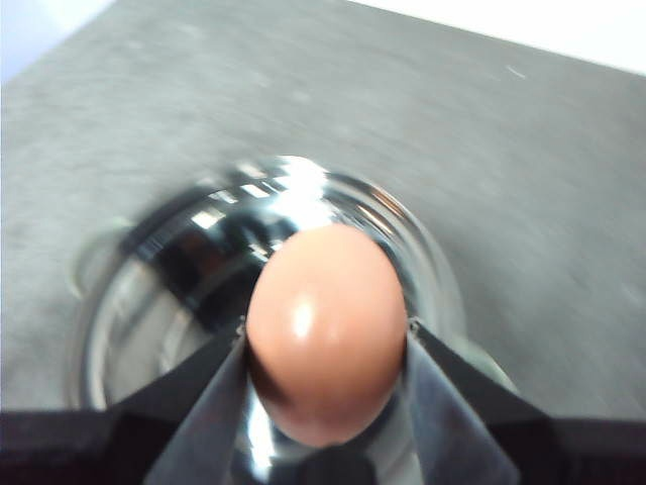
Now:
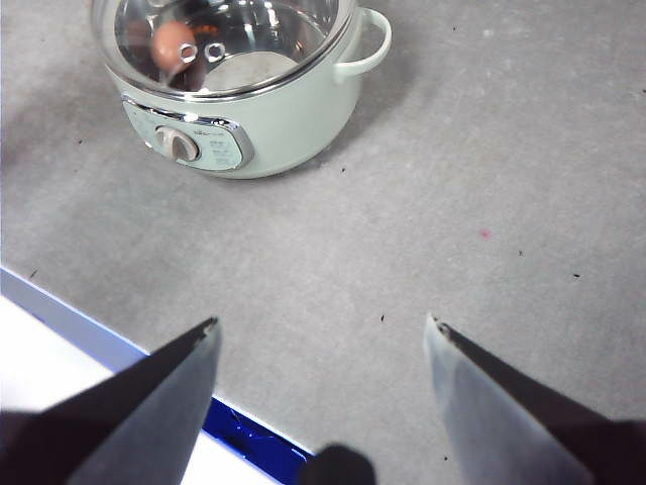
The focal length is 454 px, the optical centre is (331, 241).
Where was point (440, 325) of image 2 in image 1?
on the gripper
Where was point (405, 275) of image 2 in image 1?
out of view
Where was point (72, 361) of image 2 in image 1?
out of view
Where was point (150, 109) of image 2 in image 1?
out of view
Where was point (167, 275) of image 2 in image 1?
out of view
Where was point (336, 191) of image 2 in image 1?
out of view
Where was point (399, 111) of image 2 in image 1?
hidden
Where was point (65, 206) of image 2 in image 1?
out of view
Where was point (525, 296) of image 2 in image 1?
out of view
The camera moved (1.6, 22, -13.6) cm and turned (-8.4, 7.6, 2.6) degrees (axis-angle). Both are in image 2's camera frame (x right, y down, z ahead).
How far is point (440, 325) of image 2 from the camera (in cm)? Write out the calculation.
Same point in image 1: it moves with the camera, so can't triangulate
Depth by eye ~ 13.1 cm
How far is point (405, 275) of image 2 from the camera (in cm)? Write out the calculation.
Same point in image 1: out of view, so can't triangulate
Depth by eye ~ 43.2 cm
